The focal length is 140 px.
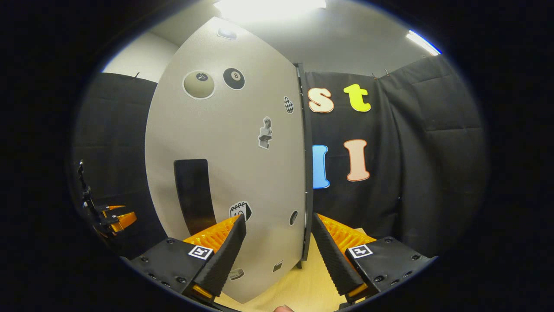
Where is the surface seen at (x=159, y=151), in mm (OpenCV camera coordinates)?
(-118, -9, 100)

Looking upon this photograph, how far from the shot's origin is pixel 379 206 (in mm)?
670

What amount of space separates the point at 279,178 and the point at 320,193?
59.0cm

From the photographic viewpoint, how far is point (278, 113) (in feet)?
0.892

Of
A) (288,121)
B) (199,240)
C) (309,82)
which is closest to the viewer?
(199,240)

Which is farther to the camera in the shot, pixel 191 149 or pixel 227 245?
pixel 191 149

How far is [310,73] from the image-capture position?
0.841 metres

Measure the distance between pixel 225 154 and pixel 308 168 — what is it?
242 millimetres

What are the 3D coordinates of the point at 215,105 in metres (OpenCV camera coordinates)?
(-0.081, -0.079, 0.156)

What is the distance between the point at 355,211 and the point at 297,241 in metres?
0.592

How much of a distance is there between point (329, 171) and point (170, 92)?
80.8 centimetres

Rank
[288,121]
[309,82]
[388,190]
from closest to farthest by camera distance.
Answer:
[288,121]
[388,190]
[309,82]

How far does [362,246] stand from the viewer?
64 millimetres

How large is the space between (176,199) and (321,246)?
15.2cm

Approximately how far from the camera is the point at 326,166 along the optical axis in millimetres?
773

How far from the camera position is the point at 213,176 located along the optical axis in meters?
0.154

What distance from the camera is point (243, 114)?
0.642 ft

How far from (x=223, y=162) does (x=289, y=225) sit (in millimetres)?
238

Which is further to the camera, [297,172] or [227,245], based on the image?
[297,172]

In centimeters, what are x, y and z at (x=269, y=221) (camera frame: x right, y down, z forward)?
(-1.6, 13.4, 23.7)

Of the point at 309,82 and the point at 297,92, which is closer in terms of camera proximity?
the point at 297,92

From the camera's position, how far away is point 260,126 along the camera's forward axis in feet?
0.744

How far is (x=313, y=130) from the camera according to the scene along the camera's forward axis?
0.801 meters
